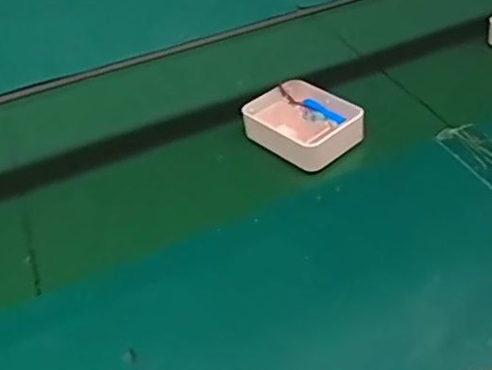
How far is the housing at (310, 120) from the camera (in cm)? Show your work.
Edge pixels: (254, 99), (352, 148)
Real span ≈ 13.7 cm
Span in the image = √((352 − 254)² + (148 − 99)²) = 110 px
Focal length ≈ 610 px
Depth = focal length × real span ÷ span in the image = 610 × 13.7 ÷ 110 = 76.0 cm
